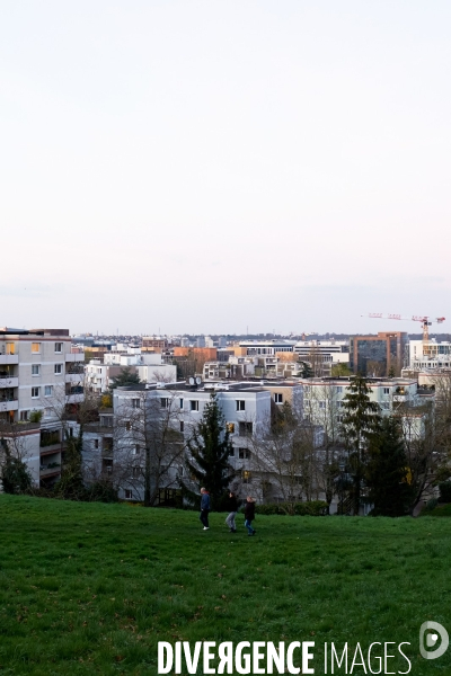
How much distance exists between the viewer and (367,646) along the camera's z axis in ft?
31.4

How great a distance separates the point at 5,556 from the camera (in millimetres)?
14141

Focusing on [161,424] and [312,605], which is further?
[161,424]

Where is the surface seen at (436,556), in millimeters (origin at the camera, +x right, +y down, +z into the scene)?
(5028, 5189, 15109)

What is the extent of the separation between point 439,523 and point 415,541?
237 inches

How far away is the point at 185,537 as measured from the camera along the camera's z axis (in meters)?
17.8

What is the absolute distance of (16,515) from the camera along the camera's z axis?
21109mm

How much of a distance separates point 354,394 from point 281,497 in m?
9.60

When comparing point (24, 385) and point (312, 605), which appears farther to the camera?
point (24, 385)

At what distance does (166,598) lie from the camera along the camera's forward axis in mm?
11688

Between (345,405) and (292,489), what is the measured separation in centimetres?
636

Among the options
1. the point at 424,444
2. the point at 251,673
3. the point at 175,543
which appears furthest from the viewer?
the point at 424,444

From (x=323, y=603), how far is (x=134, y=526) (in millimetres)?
9349

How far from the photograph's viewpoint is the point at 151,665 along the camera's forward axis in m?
9.04

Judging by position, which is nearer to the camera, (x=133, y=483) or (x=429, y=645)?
(x=429, y=645)

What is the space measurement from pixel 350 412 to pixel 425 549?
24.2 meters

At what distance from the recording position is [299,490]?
40938 mm

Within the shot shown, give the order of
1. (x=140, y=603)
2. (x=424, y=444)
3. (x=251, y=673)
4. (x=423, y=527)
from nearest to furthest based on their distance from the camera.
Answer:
(x=251, y=673)
(x=140, y=603)
(x=423, y=527)
(x=424, y=444)

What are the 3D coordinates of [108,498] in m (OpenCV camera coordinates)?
(-7.02, 9.67, 38.22)

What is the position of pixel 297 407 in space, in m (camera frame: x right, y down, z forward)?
(6.66, 6.45, 59.09)

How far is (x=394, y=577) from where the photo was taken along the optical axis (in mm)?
13328

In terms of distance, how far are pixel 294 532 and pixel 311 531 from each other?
75 centimetres

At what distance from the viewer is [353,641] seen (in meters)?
9.77
